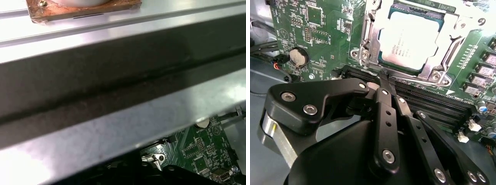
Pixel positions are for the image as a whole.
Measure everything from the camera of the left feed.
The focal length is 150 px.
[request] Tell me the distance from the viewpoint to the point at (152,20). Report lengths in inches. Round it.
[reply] 9 inches, roughly.
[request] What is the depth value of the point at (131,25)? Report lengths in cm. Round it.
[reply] 23 centimeters.
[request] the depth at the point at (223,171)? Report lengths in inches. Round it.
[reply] I'd estimate 7 inches.
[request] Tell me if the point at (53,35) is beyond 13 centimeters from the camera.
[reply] yes
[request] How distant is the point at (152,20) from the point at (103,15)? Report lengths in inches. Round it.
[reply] The distance is about 3 inches.
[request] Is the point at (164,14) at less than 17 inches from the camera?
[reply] yes
